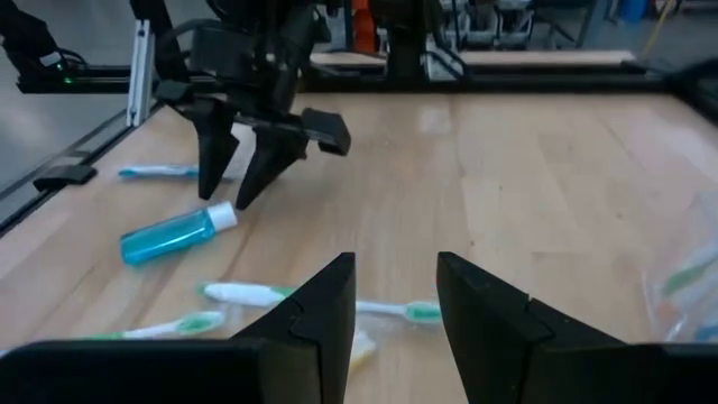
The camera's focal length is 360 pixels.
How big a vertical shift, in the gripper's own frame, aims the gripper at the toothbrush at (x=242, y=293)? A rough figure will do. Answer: About 95 mm down.
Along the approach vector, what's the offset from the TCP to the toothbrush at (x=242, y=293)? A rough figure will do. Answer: 123 mm or so.
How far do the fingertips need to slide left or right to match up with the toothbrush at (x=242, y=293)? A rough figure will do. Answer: Probably 95 mm left.
